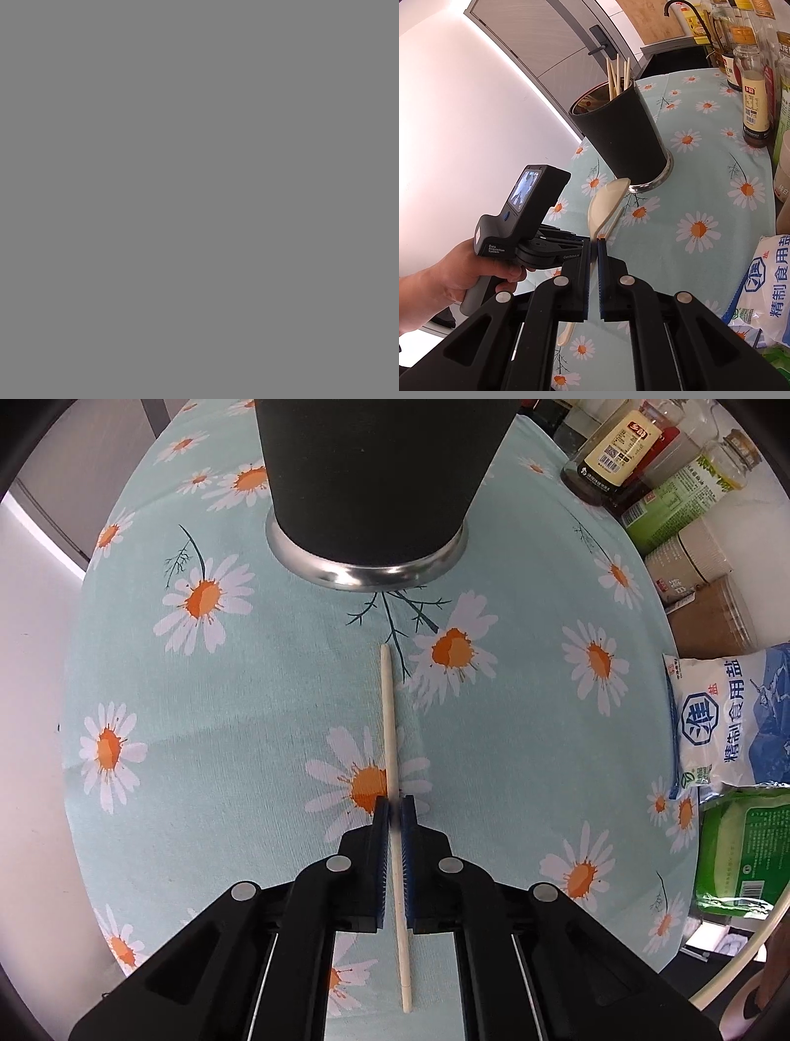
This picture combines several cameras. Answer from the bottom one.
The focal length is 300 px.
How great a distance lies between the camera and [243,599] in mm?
131

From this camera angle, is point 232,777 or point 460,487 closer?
point 460,487

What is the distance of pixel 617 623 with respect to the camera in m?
0.166

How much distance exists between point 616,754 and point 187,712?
0.239m

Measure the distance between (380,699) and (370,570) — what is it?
0.215 feet

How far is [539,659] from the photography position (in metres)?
0.150

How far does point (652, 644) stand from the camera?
0.560 ft

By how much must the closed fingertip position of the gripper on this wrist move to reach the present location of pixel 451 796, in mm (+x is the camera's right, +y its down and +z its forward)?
(25, -4, 3)

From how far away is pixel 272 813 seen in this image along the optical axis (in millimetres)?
122

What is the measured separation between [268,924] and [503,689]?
139 mm

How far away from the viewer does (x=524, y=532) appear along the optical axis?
6.44 inches

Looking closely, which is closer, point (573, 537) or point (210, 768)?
point (210, 768)

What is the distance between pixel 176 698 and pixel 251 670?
43mm

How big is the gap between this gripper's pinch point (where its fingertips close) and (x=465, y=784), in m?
0.033

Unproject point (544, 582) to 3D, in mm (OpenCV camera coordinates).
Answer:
(92, -92, 159)

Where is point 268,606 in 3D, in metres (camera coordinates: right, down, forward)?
(-0.063, -0.061, 0.133)

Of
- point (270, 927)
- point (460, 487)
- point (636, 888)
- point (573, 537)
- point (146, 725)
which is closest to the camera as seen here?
point (270, 927)

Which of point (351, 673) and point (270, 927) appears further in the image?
point (351, 673)

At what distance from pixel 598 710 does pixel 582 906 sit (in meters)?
0.121

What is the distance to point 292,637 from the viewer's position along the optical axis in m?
0.133

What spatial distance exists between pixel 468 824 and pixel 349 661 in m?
0.093

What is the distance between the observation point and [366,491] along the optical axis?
86 mm

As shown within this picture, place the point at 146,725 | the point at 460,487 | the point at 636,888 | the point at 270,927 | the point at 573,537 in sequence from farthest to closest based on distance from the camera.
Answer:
the point at 573,537
the point at 636,888
the point at 146,725
the point at 460,487
the point at 270,927

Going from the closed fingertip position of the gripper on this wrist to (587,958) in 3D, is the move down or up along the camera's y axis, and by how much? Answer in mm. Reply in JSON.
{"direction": "down", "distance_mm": 17}

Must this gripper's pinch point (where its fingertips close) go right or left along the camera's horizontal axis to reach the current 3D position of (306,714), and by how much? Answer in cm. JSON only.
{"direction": "left", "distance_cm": 3.9}

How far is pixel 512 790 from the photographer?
139mm

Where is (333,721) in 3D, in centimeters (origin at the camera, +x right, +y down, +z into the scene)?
(-2.8, -0.3, 13.1)
